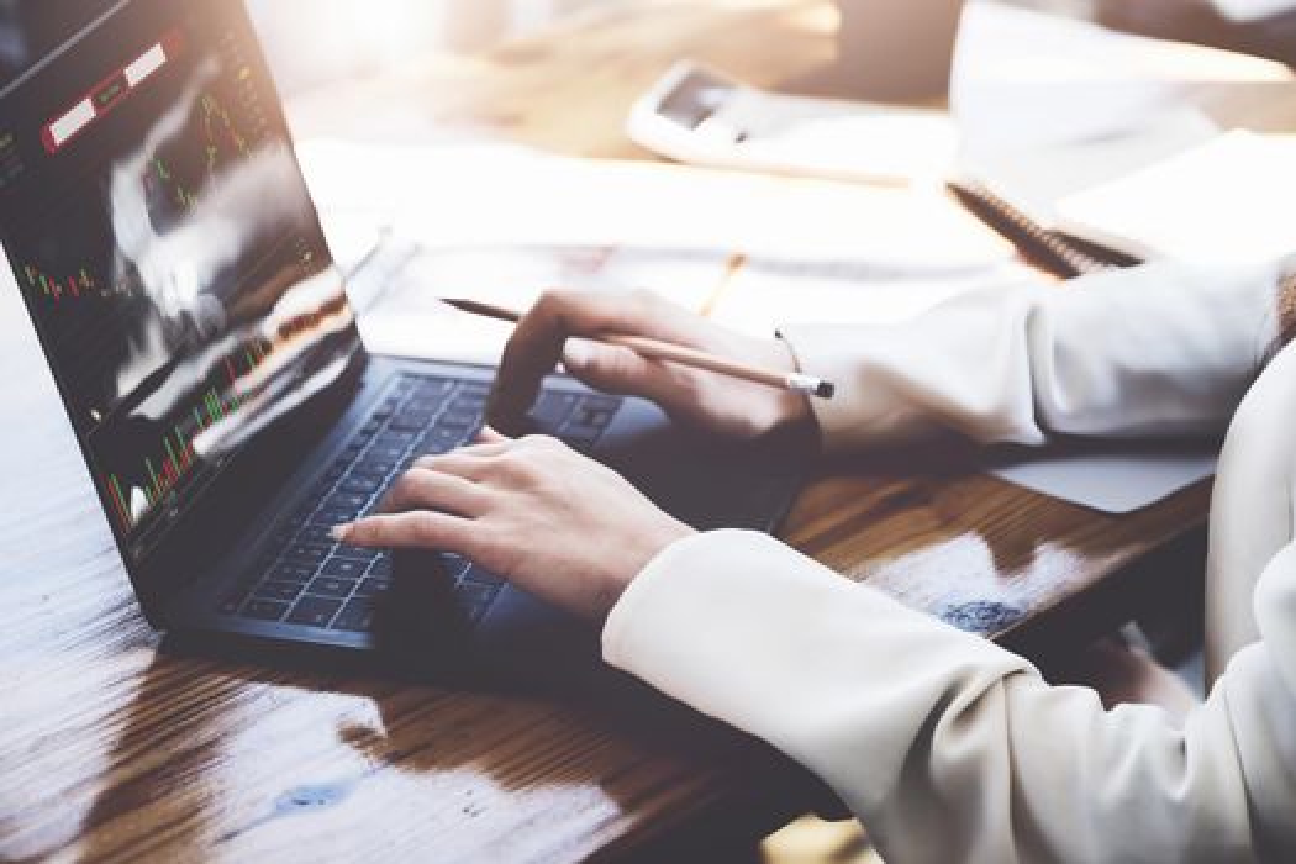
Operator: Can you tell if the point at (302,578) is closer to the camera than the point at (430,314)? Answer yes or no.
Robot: Yes
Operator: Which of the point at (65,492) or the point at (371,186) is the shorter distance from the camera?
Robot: point at (65,492)
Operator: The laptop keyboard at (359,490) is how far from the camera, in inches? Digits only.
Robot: 39.1
